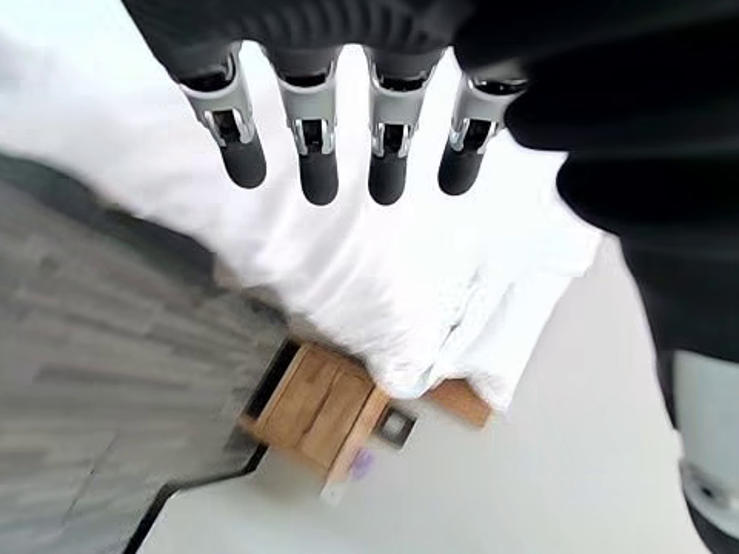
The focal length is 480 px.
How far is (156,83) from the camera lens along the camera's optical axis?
0.216m

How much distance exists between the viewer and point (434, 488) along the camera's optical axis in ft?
5.381

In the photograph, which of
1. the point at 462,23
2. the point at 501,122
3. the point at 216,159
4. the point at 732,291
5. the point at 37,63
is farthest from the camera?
the point at 216,159

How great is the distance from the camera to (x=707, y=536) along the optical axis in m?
0.183

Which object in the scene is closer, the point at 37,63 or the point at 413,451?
the point at 37,63

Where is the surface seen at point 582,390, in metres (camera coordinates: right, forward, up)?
(0.679, 1.570, -0.362)

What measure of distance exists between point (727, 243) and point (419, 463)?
1722mm

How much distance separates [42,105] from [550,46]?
0.730 ft

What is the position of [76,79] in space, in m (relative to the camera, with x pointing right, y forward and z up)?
(-0.125, 0.203, 0.085)

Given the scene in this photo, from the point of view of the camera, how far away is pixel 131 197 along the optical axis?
0.255m

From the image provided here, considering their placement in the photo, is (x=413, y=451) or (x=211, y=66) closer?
(x=211, y=66)

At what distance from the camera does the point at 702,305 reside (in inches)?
3.91

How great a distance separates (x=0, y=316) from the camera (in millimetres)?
762

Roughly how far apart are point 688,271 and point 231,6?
93mm

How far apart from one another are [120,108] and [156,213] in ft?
0.222

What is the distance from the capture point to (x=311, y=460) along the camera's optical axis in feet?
5.123

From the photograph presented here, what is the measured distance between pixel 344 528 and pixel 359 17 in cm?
186.0

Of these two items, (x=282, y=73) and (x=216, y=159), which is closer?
(x=282, y=73)

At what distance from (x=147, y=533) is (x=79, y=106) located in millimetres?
1482

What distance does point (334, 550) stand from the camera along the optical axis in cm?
162.3

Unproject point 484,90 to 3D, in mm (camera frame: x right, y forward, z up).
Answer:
(26, 110, 42)

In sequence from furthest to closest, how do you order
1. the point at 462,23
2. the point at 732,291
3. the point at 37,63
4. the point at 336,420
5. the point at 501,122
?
the point at 336,420 → the point at 37,63 → the point at 501,122 → the point at 732,291 → the point at 462,23

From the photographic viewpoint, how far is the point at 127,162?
23.3 cm
